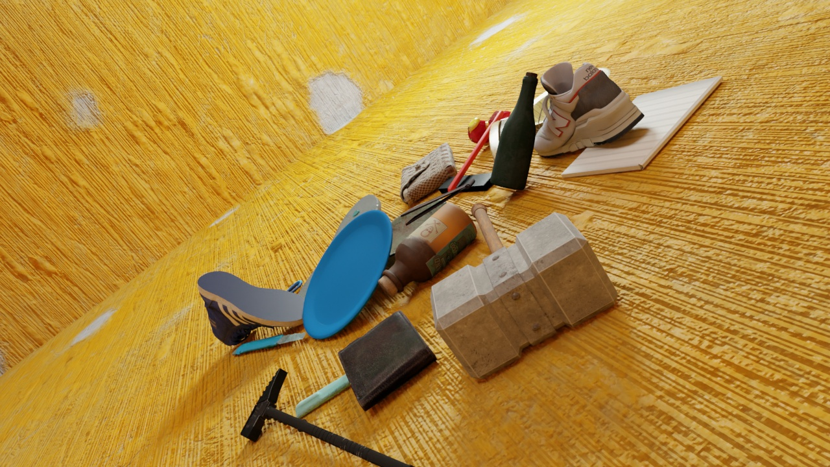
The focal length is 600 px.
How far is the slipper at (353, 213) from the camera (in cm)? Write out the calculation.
Opposite edges: (378, 199), (297, 292)
Actual size across the line of sight ~ 23.0 cm
Apparent size = sqrt((378 - 297)**2 + (292 - 199)**2) = 123 px
Depth = focal length * actual size / apparent size = 600 * 23.0 / 123 = 112.2 cm
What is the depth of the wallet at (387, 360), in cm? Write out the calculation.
Opposite edges: (349, 385), (419, 334)
Actual size across the line of sight ~ 10.1 cm
Apparent size = sqrt((419 - 349)**2 + (385 - 334)**2) = 87 px
Depth = focal length * actual size / apparent size = 600 * 10.1 / 87 = 69.7 cm
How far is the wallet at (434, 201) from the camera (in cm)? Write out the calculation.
Opposite edges: (405, 222), (474, 182)
Actual size across the line of sight ~ 12.4 cm
Apparent size = sqrt((474 - 405)**2 + (222 - 182)**2) = 80 px
Depth = focal length * actual size / apparent size = 600 * 12.4 / 80 = 93.0 cm
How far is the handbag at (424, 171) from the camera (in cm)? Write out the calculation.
Opposite edges: (399, 193), (453, 156)
Actual size across the line of sight ~ 13.6 cm
Apparent size = sqrt((453 - 399)**2 + (193 - 156)**2) = 65 px
Depth = focal length * actual size / apparent size = 600 * 13.6 / 65 = 125.5 cm
